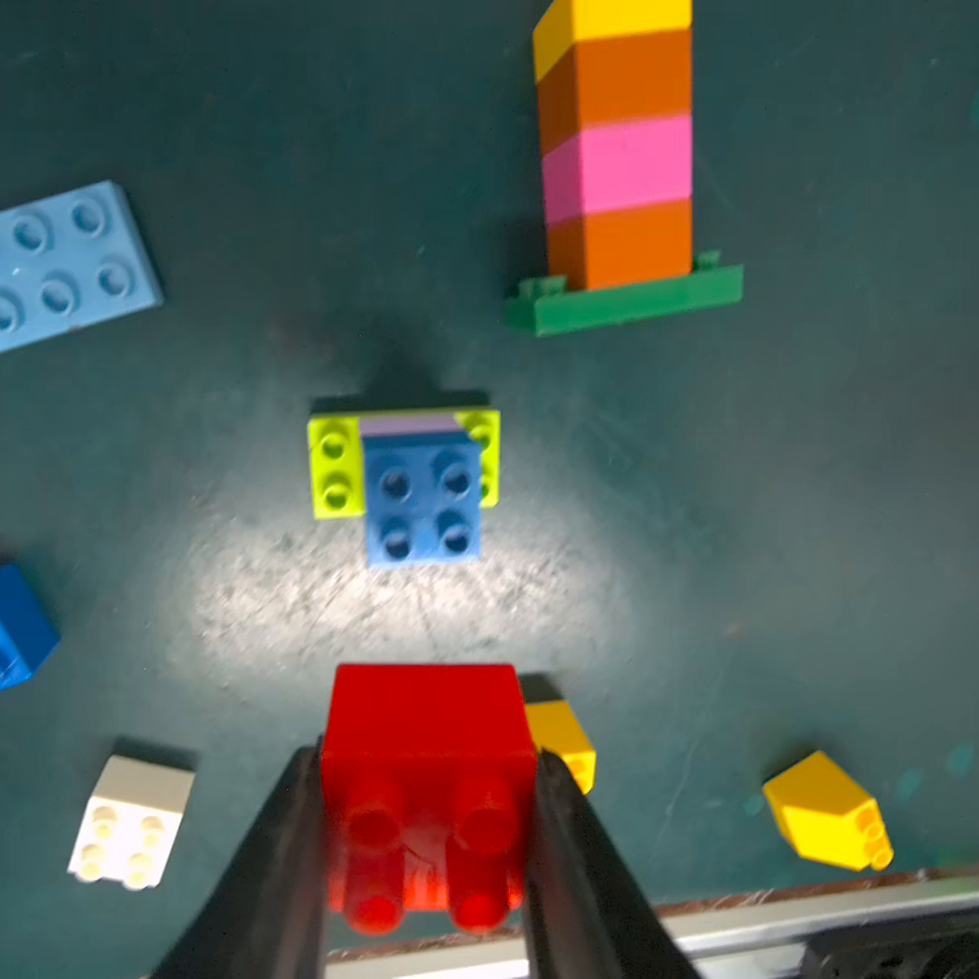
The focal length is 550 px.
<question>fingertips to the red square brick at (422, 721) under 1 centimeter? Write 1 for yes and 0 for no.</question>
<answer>0</answer>
